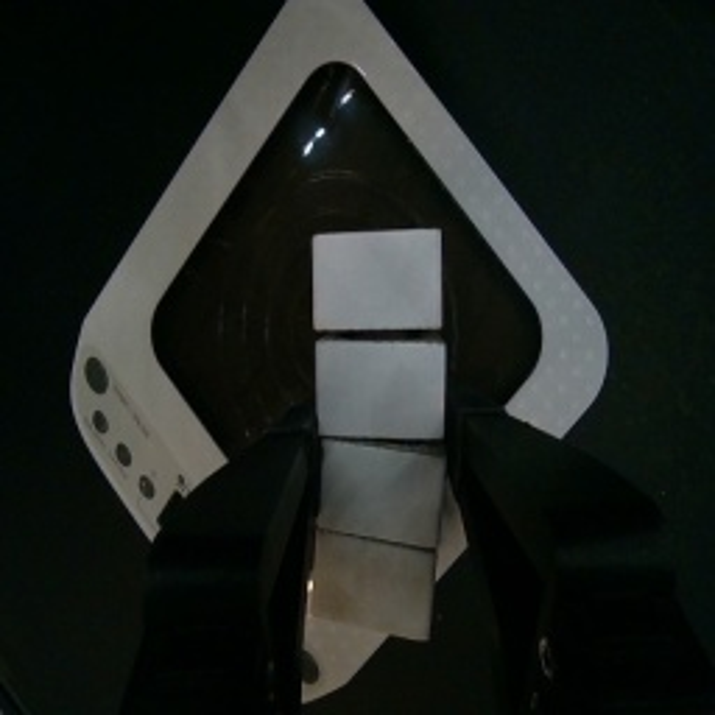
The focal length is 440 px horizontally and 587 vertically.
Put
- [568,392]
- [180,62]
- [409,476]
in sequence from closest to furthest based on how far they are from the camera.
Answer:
[409,476]
[568,392]
[180,62]

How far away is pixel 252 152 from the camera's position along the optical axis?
0.181 meters

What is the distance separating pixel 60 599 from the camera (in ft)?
0.755

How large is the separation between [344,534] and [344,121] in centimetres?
12.3

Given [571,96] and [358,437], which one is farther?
[571,96]

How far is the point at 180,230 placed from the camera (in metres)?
0.188

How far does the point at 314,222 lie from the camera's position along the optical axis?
0.184 meters

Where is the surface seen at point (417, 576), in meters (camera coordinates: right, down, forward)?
(0.016, 0.047, 0.124)

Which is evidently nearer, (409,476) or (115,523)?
(409,476)

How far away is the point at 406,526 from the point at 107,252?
177 millimetres

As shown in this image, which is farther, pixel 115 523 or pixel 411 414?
pixel 115 523

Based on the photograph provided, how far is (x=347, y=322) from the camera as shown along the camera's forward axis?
125 millimetres

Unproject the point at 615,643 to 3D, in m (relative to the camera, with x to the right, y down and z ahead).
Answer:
(0.039, 0.033, 0.067)

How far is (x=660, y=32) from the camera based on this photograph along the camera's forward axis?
0.173 metres

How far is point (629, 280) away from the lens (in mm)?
185

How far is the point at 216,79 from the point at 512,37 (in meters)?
0.129

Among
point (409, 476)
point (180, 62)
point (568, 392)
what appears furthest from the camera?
point (180, 62)

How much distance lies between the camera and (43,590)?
9.10 inches

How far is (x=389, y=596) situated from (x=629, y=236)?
150mm

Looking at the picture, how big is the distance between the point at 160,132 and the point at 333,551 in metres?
0.166

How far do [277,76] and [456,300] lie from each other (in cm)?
9.9

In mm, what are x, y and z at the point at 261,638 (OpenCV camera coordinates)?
(-16, 34, 71)

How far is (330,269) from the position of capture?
0.125 meters
